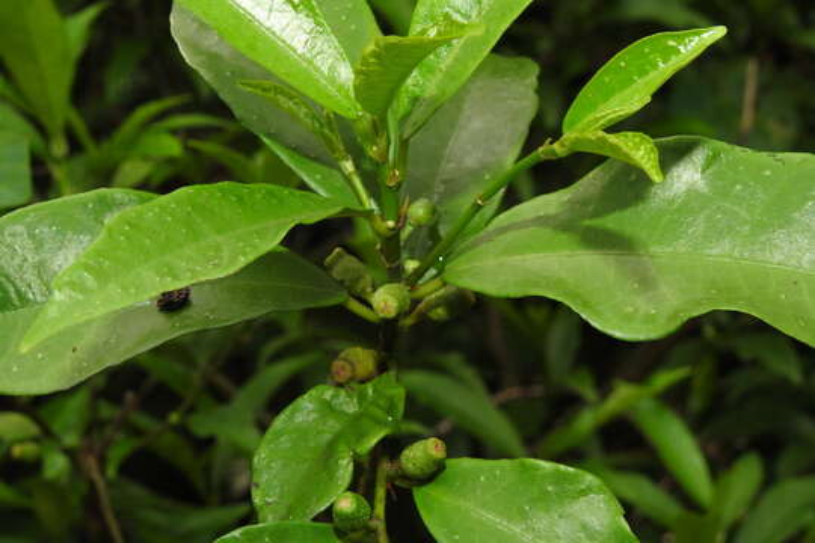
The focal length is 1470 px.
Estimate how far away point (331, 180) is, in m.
0.39
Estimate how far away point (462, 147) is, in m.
0.42
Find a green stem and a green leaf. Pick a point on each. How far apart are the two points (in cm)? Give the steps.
Green stem: at (477, 207), depth ≈ 36.1 cm
Green leaf: at (175, 249), depth ≈ 30.6 cm
Difference across the image ≈ 6.6 cm
Depth difference = 36.1 - 30.6 = 5.5 cm
Straight-line distance = √(difference across the image² + depth difference²) = √(6.6² + 5.5²) = 8.6 cm
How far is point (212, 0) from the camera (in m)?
0.34
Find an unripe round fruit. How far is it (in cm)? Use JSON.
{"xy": [423, 459], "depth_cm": 35.5}
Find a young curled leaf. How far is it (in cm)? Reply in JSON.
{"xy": [636, 77], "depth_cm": 33.2}
